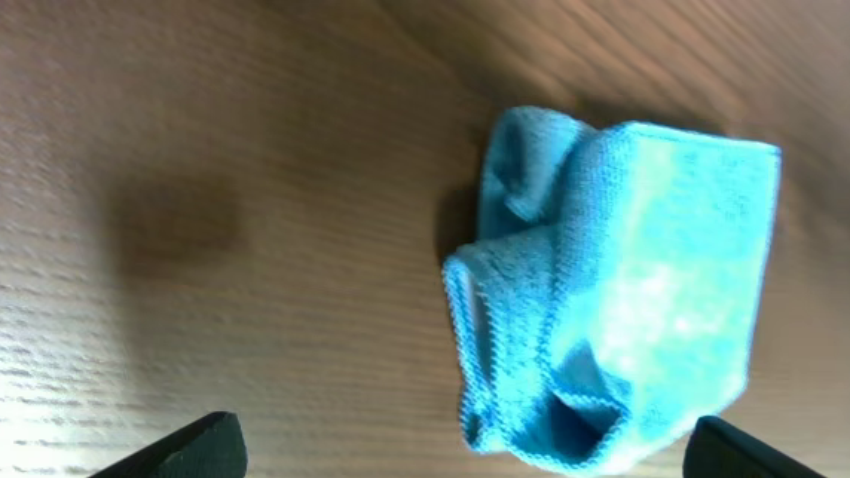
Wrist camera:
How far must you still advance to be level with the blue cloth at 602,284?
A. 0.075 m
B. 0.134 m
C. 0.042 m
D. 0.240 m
A
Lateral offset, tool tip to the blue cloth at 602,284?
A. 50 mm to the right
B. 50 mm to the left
A
